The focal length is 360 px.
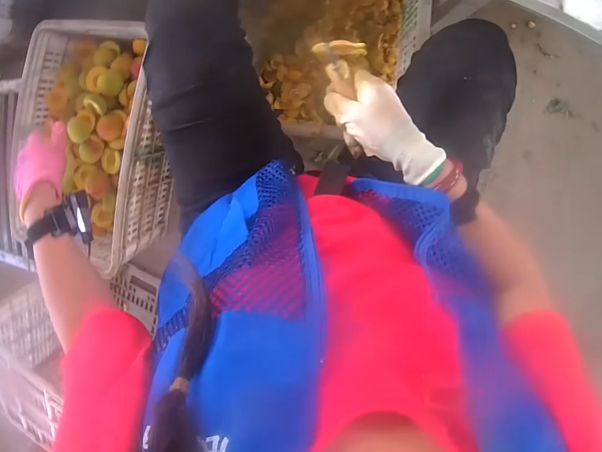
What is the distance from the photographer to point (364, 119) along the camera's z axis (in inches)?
14.06

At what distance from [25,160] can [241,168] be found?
0.305 m

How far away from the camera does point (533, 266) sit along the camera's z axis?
0.964 m

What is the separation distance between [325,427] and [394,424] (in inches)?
1.52

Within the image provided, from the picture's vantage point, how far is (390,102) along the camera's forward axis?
13.79 inches

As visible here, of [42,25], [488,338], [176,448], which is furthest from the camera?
[42,25]

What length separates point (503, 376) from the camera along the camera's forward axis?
20.7cm

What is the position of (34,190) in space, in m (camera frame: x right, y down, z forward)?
(-0.336, -0.043, 0.364)

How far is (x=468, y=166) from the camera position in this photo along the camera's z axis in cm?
46.4

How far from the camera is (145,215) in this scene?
2.701 ft

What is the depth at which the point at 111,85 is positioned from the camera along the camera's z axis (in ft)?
2.214

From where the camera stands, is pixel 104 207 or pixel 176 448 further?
pixel 104 207

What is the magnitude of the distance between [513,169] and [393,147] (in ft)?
2.375

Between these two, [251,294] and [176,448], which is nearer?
[176,448]

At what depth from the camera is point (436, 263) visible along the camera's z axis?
0.314 m

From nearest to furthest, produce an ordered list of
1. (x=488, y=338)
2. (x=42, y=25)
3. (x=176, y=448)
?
(x=176, y=448) → (x=488, y=338) → (x=42, y=25)

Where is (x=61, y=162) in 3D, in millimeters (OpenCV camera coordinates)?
(-321, -82, 401)

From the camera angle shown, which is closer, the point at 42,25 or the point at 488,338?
the point at 488,338

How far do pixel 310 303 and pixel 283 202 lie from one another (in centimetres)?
13.6

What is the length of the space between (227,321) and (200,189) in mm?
272

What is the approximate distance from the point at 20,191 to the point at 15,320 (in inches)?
18.05

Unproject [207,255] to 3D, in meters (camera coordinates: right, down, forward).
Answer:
(-0.092, 0.029, 0.349)

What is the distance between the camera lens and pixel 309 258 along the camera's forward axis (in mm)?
295
